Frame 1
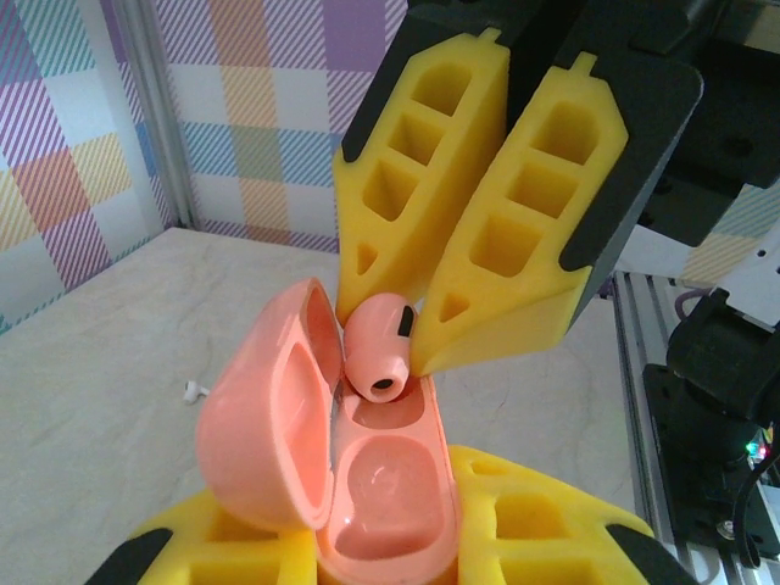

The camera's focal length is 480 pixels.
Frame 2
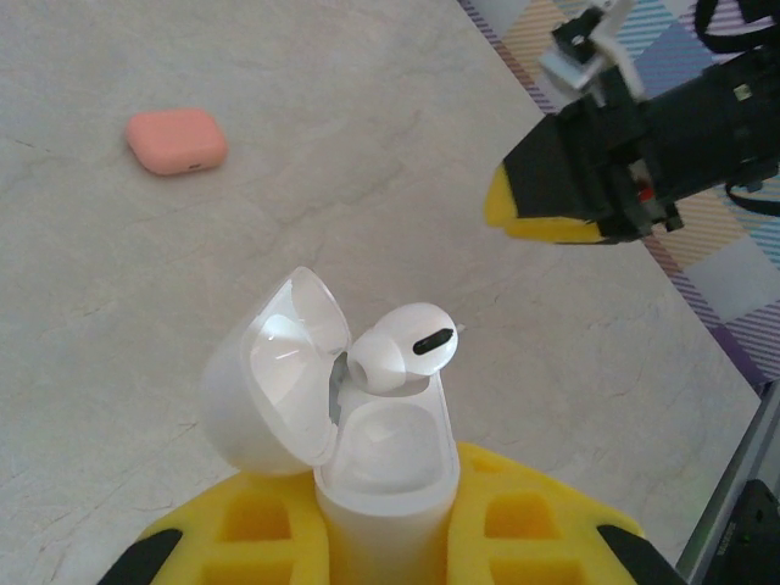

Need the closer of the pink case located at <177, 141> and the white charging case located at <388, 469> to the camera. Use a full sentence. Checking the pink case located at <177, 141> against the white charging case located at <388, 469>, the one with less depth is the white charging case.
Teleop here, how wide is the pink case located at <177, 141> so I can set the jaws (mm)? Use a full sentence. The real-world width of the pink case located at <177, 141> is close to 61 millimetres.
